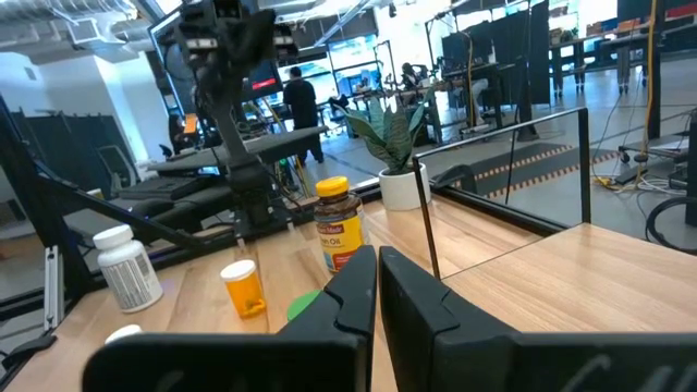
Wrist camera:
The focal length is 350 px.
**How far should you strafe to line up with the cap near (332, 186)? Spell it out.**
three centimetres left

**What is the depth gap between the gripper fingertips and the cap near (332, 186), along the approach direction only? Spell it out.**
thirty-six centimetres

